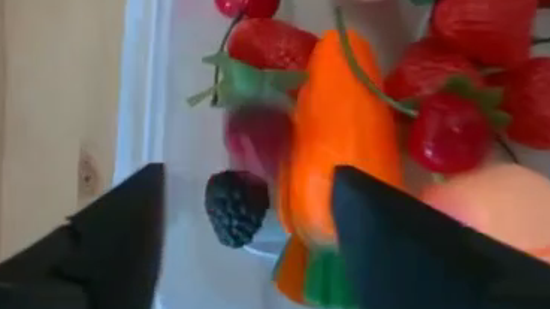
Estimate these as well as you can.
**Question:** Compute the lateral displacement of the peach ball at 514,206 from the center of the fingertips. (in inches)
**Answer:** Right 2.9 inches.

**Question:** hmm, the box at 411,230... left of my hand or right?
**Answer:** Right.

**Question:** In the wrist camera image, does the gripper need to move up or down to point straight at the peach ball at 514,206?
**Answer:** Down.

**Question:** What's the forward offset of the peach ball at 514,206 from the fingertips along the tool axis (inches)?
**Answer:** 0.7 inches.

